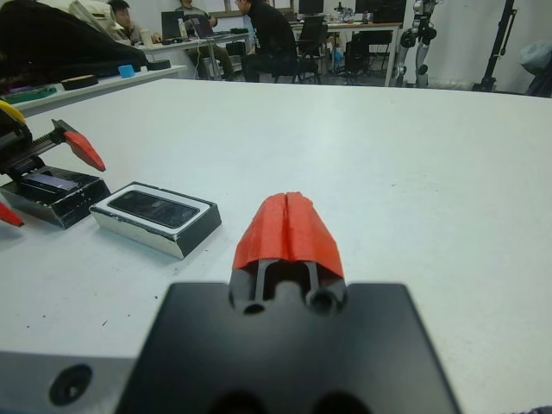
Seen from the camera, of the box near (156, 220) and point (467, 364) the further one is the box near (156, 220).
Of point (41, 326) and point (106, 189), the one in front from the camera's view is point (41, 326).
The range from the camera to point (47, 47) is 36.1in.
